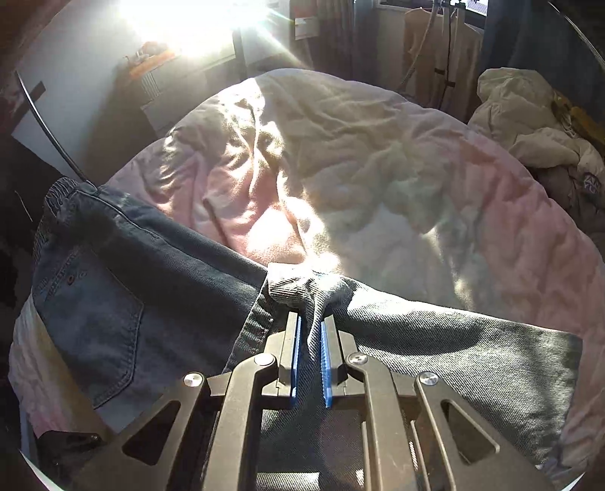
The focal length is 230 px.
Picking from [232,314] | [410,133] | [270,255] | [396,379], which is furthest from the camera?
[410,133]

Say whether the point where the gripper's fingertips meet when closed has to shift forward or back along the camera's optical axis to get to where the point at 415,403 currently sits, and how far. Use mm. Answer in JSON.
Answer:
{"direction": "back", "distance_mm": 70}

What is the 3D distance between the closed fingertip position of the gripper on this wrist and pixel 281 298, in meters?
0.021

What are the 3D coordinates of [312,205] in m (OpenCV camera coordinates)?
(0.005, -0.049, 0.233)

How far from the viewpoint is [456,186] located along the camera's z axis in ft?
0.724

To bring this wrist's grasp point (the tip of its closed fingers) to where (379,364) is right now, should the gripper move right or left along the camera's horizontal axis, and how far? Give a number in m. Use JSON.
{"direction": "right", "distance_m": 0.025}

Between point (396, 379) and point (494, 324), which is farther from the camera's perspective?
point (494, 324)

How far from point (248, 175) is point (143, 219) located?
0.444ft

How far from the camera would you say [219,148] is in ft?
0.955

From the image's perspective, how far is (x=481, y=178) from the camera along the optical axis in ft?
0.711

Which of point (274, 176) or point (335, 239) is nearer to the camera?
point (335, 239)

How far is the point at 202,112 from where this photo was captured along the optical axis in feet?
1.087

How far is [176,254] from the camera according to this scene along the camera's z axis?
0.176m

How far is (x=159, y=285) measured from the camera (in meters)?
0.175

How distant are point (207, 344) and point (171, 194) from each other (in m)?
0.208

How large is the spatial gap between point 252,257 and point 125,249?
0.428ft

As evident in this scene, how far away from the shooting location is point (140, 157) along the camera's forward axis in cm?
31.5

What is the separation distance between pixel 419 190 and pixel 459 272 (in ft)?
0.322

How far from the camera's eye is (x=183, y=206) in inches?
9.87

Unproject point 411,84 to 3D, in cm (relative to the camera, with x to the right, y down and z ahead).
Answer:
(54.4, -88.9, 89.0)

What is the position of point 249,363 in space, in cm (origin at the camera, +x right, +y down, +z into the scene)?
(-2.1, 3.9, 7.4)

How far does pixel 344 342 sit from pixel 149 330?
17.8 cm

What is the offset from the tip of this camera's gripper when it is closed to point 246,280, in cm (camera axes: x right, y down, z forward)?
(-5.0, -1.5, 5.3)

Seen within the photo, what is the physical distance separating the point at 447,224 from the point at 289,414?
22.1 centimetres

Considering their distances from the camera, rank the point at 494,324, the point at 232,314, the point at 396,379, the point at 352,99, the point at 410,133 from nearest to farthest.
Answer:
the point at 396,379 < the point at 494,324 < the point at 232,314 < the point at 410,133 < the point at 352,99

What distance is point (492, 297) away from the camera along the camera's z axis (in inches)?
6.55

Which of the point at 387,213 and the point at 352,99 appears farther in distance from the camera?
the point at 352,99
